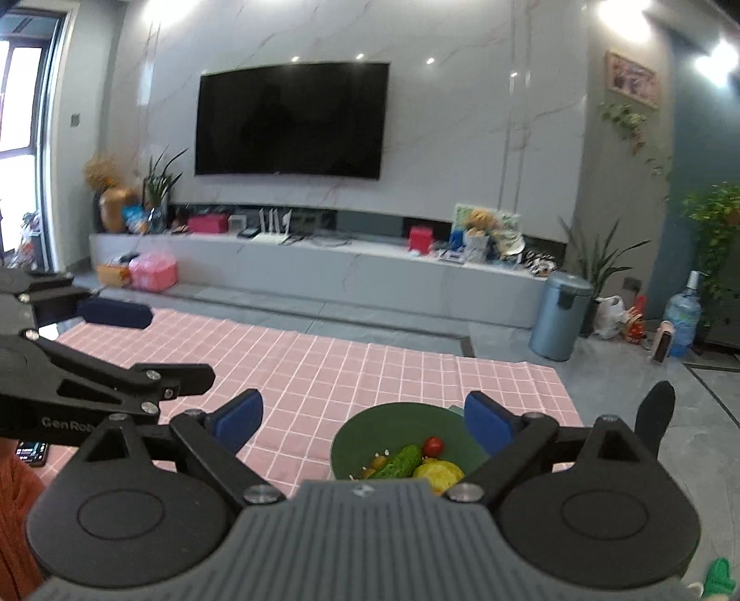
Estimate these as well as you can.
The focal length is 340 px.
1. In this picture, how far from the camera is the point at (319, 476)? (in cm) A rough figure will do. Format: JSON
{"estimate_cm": 41}
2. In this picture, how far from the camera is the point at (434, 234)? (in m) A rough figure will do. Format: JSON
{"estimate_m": 2.01}
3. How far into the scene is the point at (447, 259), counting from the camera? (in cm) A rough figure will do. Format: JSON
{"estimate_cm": 183}
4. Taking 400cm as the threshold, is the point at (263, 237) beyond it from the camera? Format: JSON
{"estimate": false}
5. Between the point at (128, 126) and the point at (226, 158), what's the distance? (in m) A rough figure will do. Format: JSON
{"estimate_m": 1.07}
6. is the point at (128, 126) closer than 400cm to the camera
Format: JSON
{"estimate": true}
